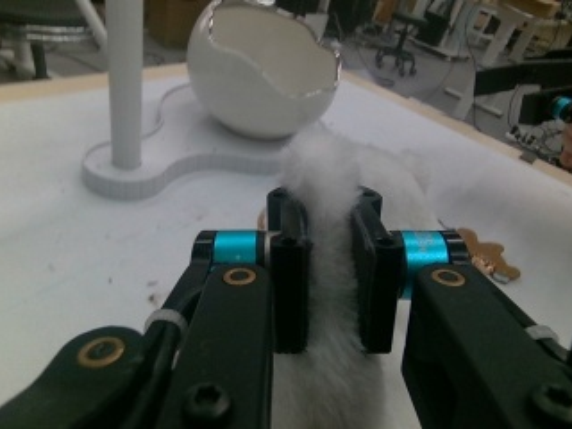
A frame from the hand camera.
What's the range from the camera to the point at column 367, row 392 in cm? Round it. Digits only.
Answer:
9
how far away is the point at column 168, row 42 from the point at column 45, row 363
Report lengths in cm. Round it. Digits only.
Answer:
262
Is the point at column 388, row 100 at a shallower depth than the point at column 185, row 328? Yes or no?
Answer:
no
Camera-to-point at column 45, row 363 range in cm? Round it. Digits only.
Answer:
17
Give the 3D distance separating the point at column 367, row 392 and the point at column 388, row 100. Report lengths in cm. Round it. Digits only.
Answer:
57
